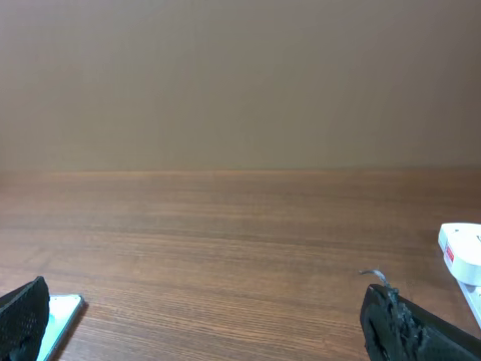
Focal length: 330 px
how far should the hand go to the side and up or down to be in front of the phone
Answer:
0.157 m to the left / 0.202 m down
